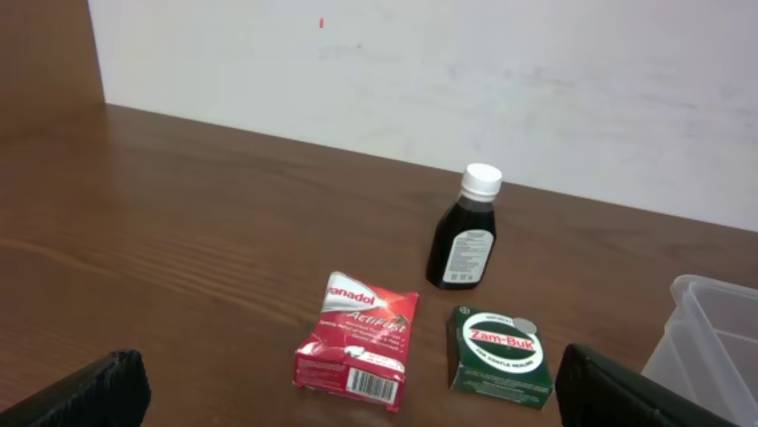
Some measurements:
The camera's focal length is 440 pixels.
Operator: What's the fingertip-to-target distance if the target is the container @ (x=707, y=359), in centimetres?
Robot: Around 21.2cm to the container @ (x=707, y=359).
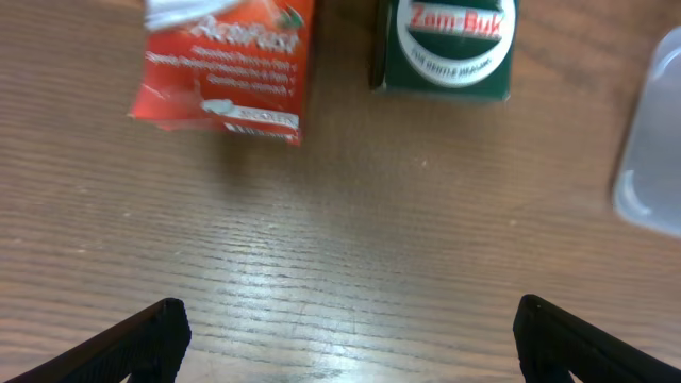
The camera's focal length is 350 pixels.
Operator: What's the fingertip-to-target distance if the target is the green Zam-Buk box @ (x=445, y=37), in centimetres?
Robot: Around 12.9cm to the green Zam-Buk box @ (x=445, y=37).
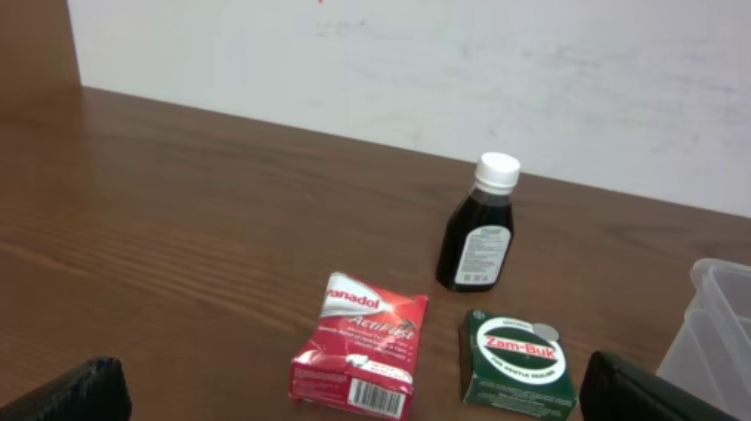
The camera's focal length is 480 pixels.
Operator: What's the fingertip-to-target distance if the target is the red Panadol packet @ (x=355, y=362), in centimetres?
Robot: Around 18.0cm to the red Panadol packet @ (x=355, y=362).
